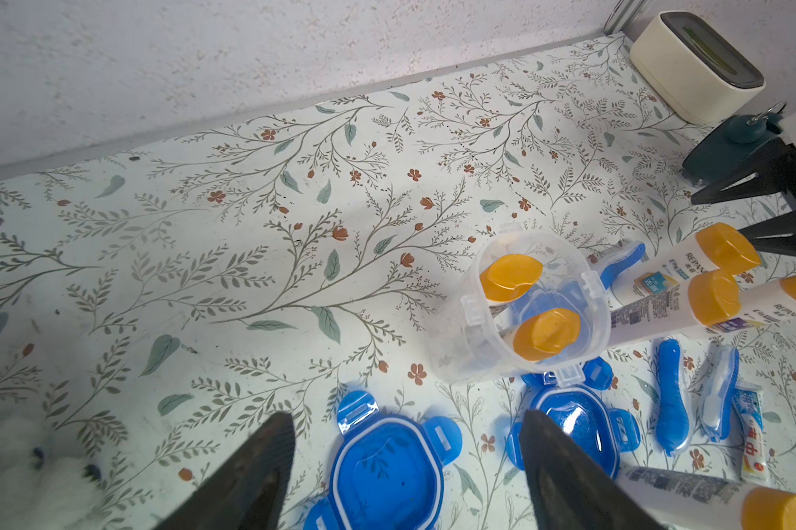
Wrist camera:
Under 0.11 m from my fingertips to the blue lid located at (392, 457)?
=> no
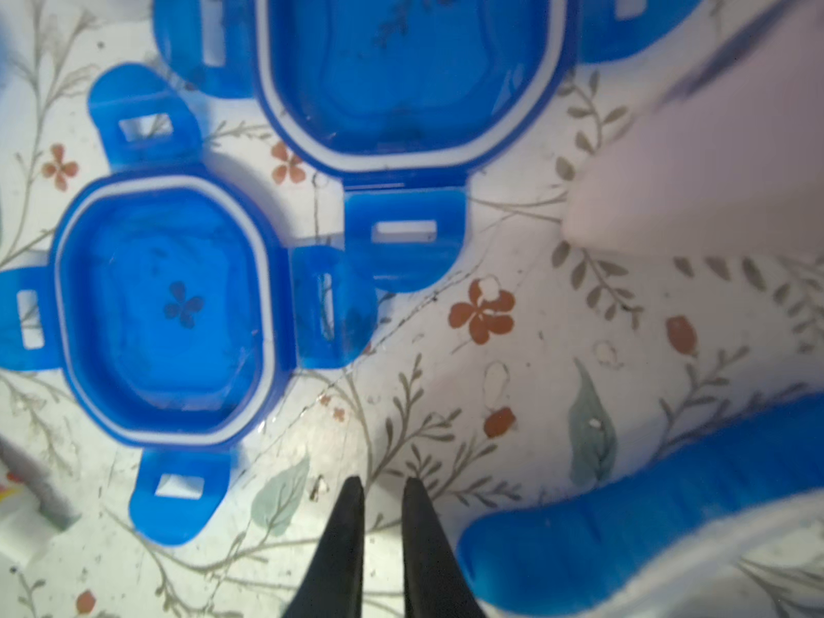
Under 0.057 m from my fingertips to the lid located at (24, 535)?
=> no
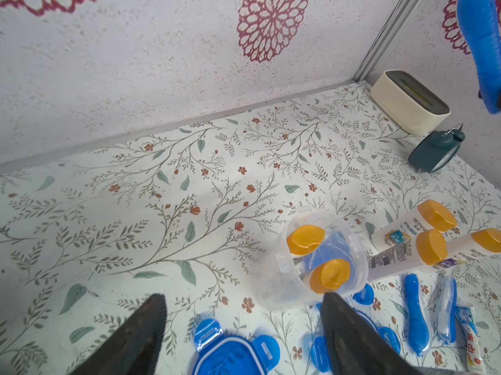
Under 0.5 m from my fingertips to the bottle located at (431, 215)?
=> yes
